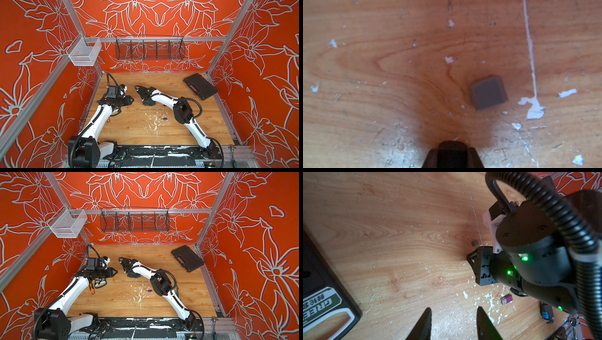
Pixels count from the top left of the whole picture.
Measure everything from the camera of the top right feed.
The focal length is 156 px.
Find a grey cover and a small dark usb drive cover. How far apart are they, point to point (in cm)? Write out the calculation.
Grey cover: at (489, 92), depth ≈ 8.5 cm
Small dark usb drive cover: at (451, 159), depth ≈ 9.2 cm
Gap across the image ≈ 4.4 cm
Depth gap = 9.2 - 8.5 = 0.7 cm
Distance = sqrt(gap across the image^2 + depth gap^2) = sqrt(4.4^2 + 0.7^2) = 4.5 cm
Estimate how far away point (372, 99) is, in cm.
9.3
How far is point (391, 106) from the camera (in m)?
0.094
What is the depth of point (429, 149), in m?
0.099
